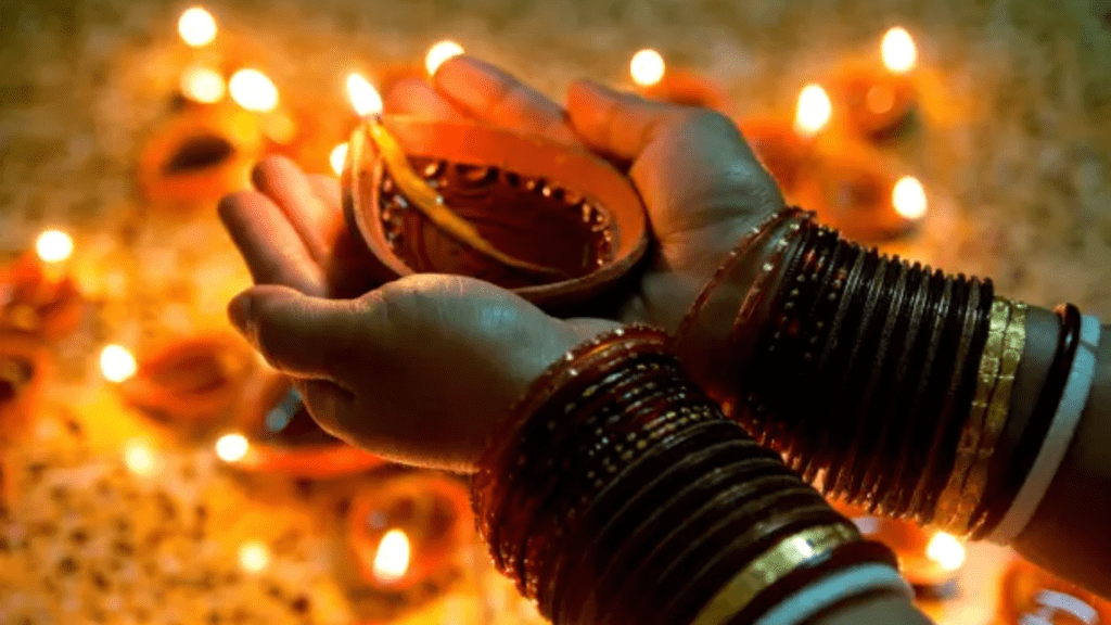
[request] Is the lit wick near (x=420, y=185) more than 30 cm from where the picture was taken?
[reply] Yep
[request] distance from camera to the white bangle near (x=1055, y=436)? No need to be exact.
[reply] Around 42 cm
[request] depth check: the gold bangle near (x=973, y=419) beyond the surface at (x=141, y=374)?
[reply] Nope
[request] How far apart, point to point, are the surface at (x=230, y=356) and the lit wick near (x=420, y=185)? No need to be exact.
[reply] Around 10 cm
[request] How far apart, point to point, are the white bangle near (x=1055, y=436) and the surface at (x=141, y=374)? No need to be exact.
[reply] Around 29 cm
